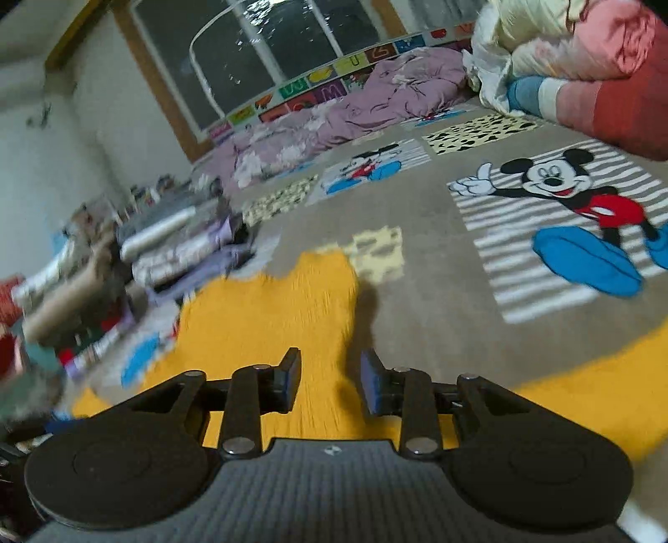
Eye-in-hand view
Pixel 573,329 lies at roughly seven inches from the camera.
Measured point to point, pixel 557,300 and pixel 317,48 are sixty-nine inches apart.
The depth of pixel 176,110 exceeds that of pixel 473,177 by forty-eight inches.
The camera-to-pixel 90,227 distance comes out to sixty-two inches.
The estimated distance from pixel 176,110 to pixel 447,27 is sixty-eight inches.
